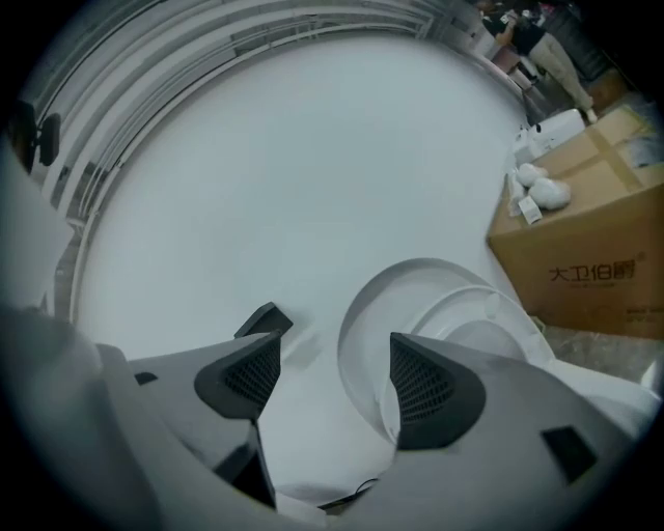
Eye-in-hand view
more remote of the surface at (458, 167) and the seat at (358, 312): The surface at (458, 167)
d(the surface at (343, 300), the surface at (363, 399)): 286 millimeters
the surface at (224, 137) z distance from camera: 542 millimeters
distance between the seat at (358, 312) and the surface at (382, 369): 124 millimeters
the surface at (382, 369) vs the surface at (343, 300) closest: The surface at (382, 369)
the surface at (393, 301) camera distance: 292 millimeters
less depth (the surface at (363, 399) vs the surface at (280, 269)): The surface at (363, 399)
